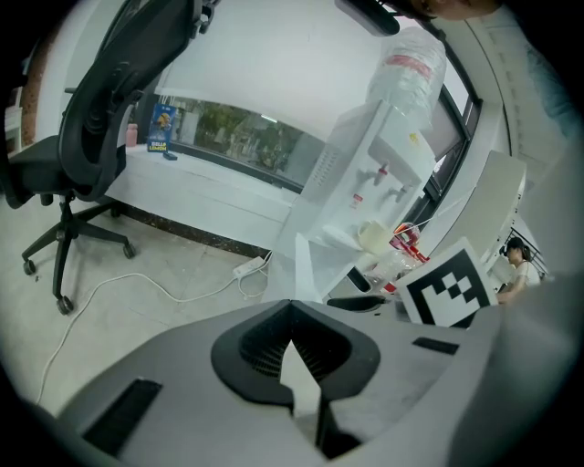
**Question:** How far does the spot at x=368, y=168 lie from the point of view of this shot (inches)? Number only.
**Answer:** 13.5

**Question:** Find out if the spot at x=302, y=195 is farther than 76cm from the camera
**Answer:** no

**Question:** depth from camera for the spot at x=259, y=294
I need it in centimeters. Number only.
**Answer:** 62.1

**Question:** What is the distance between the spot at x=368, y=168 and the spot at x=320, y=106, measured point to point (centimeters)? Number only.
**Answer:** 71.4

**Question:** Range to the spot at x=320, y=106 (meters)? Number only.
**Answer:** 0.685

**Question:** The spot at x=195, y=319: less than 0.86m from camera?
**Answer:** yes

